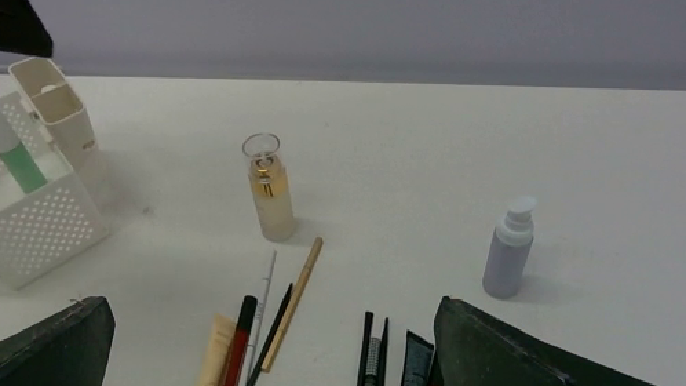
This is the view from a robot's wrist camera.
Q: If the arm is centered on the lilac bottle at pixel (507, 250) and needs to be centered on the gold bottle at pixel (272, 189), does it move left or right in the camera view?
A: Left
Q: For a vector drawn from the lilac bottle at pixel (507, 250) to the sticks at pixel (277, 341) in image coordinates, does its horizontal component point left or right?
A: Left
